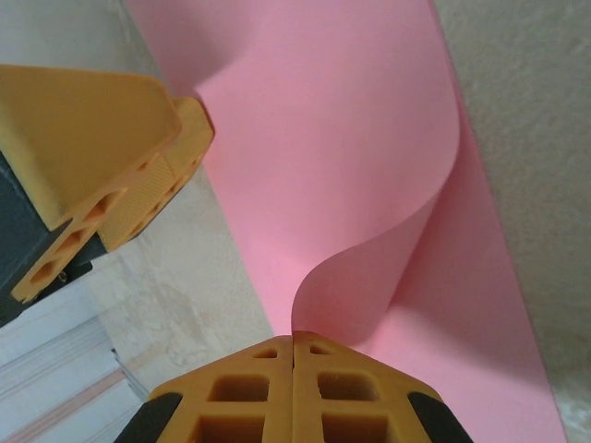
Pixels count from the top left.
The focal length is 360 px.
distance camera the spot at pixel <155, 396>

2.5 inches

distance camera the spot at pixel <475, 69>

2.4 inches

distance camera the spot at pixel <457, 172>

2.8 inches

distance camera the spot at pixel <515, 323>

2.9 inches

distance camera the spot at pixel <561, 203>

2.4 inches

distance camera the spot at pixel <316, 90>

3.4 inches

